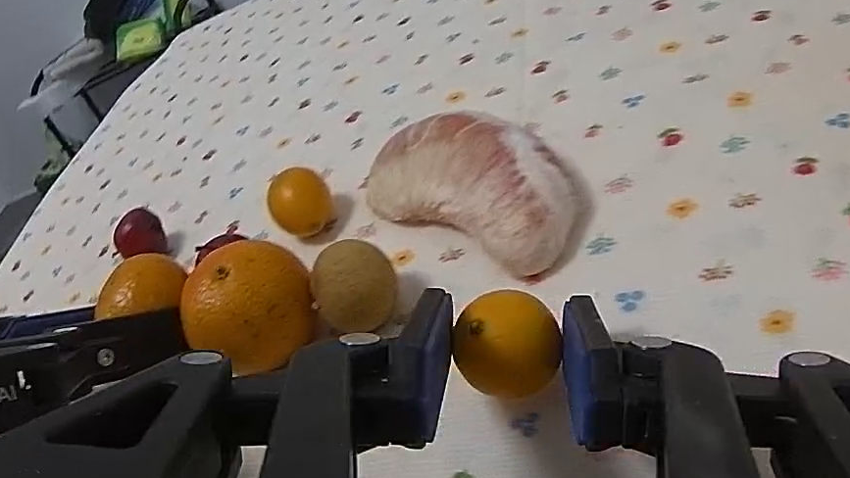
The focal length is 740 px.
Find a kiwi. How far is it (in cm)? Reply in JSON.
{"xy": [352, 275], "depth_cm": 20.3}
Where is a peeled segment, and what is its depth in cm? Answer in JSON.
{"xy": [477, 173], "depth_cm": 22.4}
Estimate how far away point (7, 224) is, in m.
2.339
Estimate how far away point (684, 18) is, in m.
0.284
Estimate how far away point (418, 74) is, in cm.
33.3
